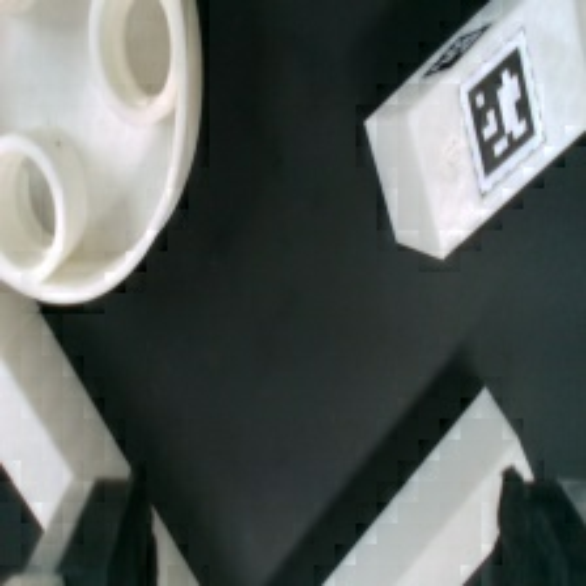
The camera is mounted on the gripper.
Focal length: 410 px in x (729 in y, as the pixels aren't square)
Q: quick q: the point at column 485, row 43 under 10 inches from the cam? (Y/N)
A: Y.
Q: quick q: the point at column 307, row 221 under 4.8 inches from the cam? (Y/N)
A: N.
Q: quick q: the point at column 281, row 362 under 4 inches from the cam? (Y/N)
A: N.
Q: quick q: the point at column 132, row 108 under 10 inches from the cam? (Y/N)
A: Y.
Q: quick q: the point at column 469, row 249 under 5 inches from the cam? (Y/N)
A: N.
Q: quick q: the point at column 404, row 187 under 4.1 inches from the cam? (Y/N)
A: N.
